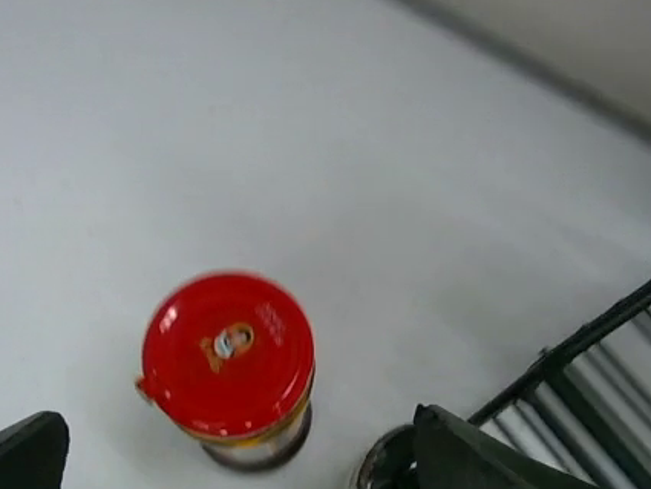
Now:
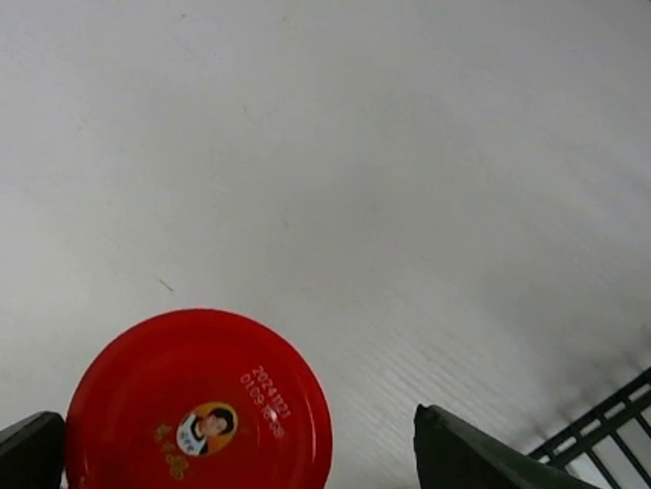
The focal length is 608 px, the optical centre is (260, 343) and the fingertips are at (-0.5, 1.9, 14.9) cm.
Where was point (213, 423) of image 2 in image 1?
[238, 337]
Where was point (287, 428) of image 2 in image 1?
[285, 339]
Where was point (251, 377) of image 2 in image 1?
[262, 309]
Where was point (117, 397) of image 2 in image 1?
[175, 324]
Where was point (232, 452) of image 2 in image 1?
[250, 354]
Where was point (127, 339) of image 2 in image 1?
[180, 289]
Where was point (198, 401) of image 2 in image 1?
[228, 323]
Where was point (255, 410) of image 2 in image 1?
[265, 328]
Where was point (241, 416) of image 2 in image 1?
[256, 332]
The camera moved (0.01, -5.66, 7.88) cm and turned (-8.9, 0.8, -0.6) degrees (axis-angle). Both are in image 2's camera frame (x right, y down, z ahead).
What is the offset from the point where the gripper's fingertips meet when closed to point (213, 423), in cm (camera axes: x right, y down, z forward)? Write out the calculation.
Match in image 1: (238, 337)
Lens distortion: small
Without the rotation = (238, 337) rotated by (8.9, -0.8, 0.6) degrees = (230, 241)
Shift in y = 241 - 423 = -182 px
Pixels from centre = 241 - 343 = -102 px
Depth = (focal length * move down - pixels from centre * move ahead) / shift = (608 * (-5.66) - (-102) * 7.88) / (-182) = (-3441.28 - (-803.76)) / (-182) = -2637.52 / (-182) = 14.5 cm
Right of the camera = (x - centre x) * depth / focal length = (213 - 260) * 14.5 / 608 = -1.1 cm
Down from the camera = (y - centre y) * depth / focal length = (423 - 343) * 14.5 / 608 = 1.9 cm
From the fingertips = (right, down, depth) - fingertips = (-1.1, 1.9, 14.5) - (-0.5, 1.9, 14.9) = (-0.6, 0.0, -0.4) cm
Would the fingertips close on that exact spot? yes
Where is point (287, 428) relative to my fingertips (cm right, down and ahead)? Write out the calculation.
Match in image 1: (285, 339)
Lens distortion: small
Without the rotation = (285, 339) rotated by (8.9, -0.8, 0.6) degrees = (277, 244)
Shift in y = 244 - 428 = -184 px
Pixels from centre = 244 - 343 = -99 px
Depth = (focal length * move down - pixels from centre * move ahead) / shift = (608 * (-5.66) - (-99) * 7.88) / (-184) = (-3441.28 - (-780.12)) / (-184) = -2661.16 / (-184) = 14.5 cm
Right of the camera = (x - centre x) * depth / focal length = (287 - 260) * 14.5 / 608 = 0.6 cm
Down from the camera = (y - centre y) * depth / focal length = (428 - 343) * 14.5 / 608 = 2.0 cm
From the fingertips = (right, down, depth) - fingertips = (0.6, 2.0, 14.5) - (-0.5, 1.9, 14.9) = (1.1, 0.1, -0.4) cm
Would the fingertips close on that exact spot? yes
